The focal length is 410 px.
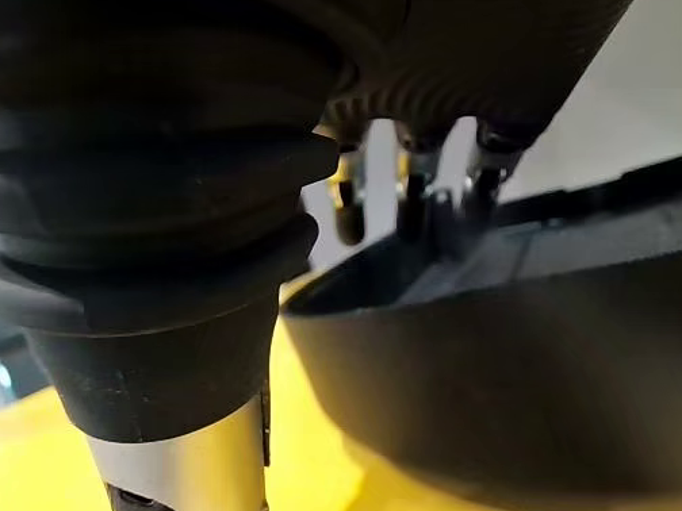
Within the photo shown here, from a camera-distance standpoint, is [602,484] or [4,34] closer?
[4,34]

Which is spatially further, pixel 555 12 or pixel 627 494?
pixel 627 494

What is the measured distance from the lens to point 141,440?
6.7 centimetres

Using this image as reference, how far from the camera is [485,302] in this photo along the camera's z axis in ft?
0.316

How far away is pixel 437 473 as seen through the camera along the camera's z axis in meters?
0.116

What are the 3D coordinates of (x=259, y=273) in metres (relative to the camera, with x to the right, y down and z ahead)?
(-0.012, 0.003, 0.063)

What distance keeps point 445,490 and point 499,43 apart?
11.4 cm

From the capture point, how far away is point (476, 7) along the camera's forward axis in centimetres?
6.2

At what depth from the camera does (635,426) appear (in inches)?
3.62

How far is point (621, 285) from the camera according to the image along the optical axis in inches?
3.39

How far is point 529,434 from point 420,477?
0.037 meters

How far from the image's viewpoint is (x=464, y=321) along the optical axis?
98mm

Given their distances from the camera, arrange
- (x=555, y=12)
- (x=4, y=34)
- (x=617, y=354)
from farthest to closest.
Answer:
(x=617, y=354), (x=555, y=12), (x=4, y=34)

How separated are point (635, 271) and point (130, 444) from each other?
0.339 ft

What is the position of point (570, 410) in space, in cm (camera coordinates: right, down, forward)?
(5.7, 3.8, 9.6)

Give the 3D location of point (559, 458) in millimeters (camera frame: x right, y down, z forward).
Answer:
(57, 53, 102)

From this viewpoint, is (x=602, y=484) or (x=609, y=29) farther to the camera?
(x=602, y=484)

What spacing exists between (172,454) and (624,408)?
98mm

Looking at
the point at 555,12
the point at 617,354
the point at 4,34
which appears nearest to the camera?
the point at 4,34

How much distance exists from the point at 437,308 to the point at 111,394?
7.1 centimetres

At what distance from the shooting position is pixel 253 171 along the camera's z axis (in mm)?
57

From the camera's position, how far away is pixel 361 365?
116 millimetres
